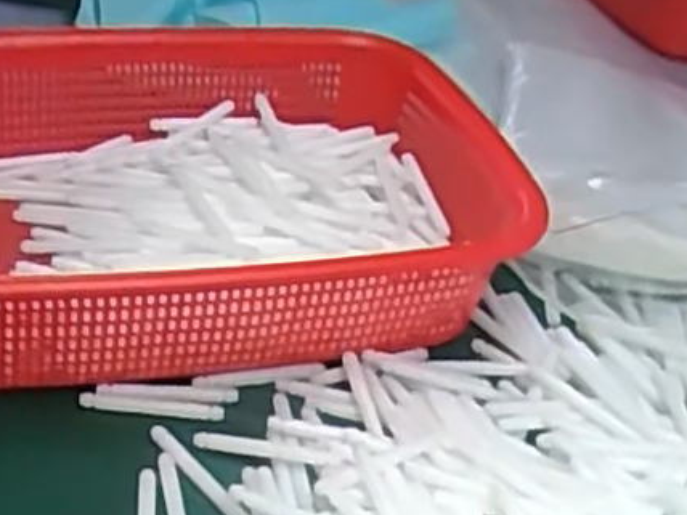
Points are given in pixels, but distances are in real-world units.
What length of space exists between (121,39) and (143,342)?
0.186 meters

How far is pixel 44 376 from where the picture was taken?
0.419 metres

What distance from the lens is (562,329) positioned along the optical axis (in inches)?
19.76

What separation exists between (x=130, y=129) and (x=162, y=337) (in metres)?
0.174

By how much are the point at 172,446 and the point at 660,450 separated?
189mm

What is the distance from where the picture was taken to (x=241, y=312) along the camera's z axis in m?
0.420

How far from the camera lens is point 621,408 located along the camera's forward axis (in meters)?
0.465

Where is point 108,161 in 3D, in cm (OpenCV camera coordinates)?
(-11.8, -4.8, 52.9)

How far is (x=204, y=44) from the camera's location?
0.544 meters

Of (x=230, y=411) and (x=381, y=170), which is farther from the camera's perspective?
(x=381, y=170)

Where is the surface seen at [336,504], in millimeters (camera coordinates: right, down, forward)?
(-3, 88, 386)

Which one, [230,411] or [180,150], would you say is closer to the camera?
[230,411]

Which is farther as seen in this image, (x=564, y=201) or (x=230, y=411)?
(x=564, y=201)

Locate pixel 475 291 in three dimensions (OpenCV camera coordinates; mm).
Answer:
(57, 15, 477)

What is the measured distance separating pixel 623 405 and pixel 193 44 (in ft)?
0.884

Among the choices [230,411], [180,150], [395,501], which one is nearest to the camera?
[395,501]

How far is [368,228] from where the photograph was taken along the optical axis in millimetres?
511

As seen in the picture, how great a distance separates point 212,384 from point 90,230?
3.91 inches

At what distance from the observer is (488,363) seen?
0.477 m

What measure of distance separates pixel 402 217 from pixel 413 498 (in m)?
0.172

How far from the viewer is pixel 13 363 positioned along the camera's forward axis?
40.9cm

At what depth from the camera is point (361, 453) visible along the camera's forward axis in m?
0.408

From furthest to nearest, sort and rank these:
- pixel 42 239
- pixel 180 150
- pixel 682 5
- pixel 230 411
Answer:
1. pixel 682 5
2. pixel 180 150
3. pixel 42 239
4. pixel 230 411
